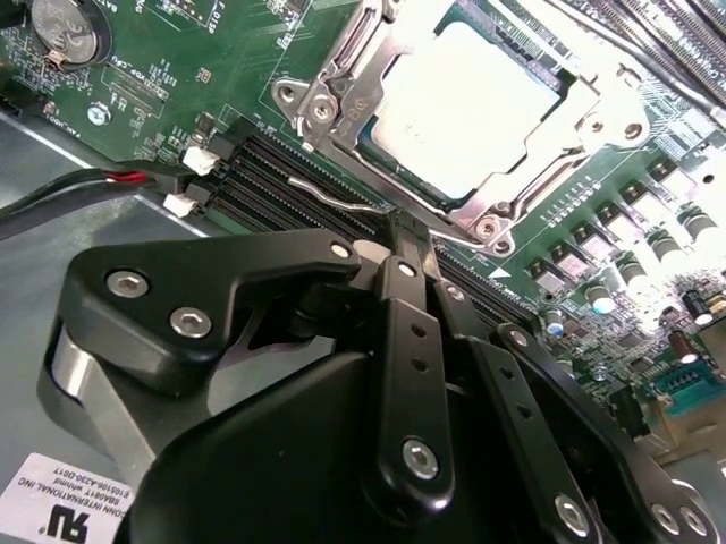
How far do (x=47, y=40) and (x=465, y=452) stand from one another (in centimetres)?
16.7

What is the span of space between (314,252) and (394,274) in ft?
0.073

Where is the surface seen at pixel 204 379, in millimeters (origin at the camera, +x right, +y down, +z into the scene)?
(-25, 18, 72)

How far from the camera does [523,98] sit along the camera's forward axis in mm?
129

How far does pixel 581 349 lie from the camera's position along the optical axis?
0.194 meters

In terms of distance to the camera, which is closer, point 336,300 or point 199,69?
point 336,300

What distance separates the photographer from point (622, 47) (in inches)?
4.81

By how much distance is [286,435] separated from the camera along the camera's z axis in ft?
0.216

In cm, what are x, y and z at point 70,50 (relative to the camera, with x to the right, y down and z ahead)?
(-9.2, -6.9, 14.0)

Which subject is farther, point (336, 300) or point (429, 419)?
point (336, 300)

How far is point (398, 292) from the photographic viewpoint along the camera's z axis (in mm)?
111

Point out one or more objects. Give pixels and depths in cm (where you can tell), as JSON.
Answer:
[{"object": "cpu cover", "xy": [340, 84], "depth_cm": 13.5}, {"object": "thin wire locking lever", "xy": [321, 195]}]

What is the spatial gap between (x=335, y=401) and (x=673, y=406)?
189mm

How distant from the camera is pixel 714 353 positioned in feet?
0.561

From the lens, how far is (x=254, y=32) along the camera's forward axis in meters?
0.135

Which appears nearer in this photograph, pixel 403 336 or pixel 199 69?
pixel 403 336

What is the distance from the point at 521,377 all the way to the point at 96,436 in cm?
8.1

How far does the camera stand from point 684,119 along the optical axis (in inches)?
5.23
